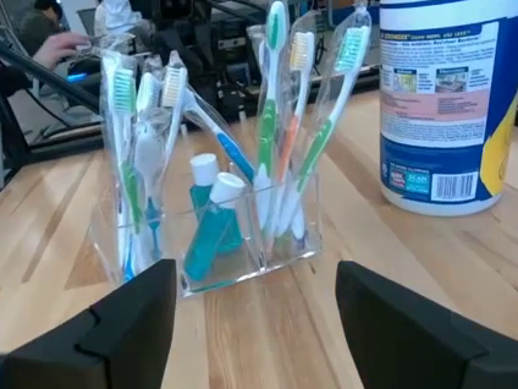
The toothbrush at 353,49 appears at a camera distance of 27.7 centimetres.
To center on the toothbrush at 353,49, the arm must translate right.
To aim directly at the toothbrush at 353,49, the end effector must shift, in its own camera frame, up.
